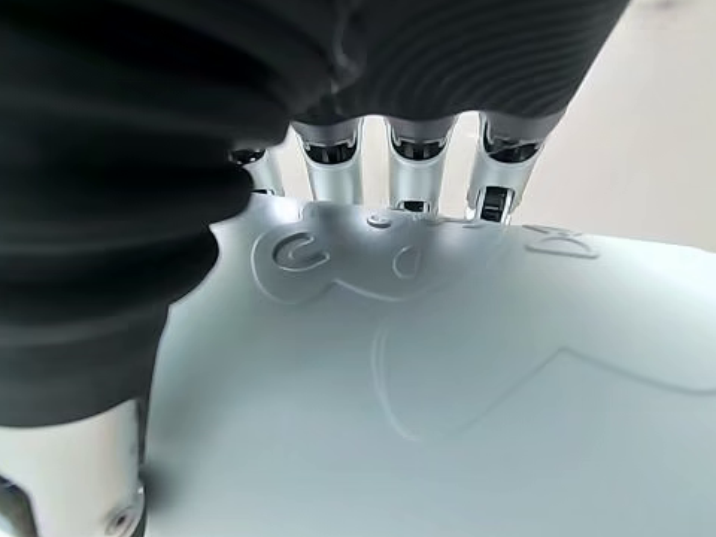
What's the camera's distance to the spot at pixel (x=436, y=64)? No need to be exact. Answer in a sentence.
The spot at pixel (x=436, y=64) sits about 3 inches away.
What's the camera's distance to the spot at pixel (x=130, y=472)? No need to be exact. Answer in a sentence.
The spot at pixel (x=130, y=472) sits about 3 inches away.
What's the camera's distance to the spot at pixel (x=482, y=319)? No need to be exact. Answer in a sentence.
The spot at pixel (x=482, y=319) sits about 4 inches away.
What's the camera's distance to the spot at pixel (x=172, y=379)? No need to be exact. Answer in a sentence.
The spot at pixel (x=172, y=379) sits about 4 inches away.
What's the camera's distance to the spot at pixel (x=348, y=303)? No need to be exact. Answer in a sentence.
The spot at pixel (x=348, y=303) sits about 4 inches away.
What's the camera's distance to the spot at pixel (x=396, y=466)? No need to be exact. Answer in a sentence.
The spot at pixel (x=396, y=466) sits about 3 inches away.
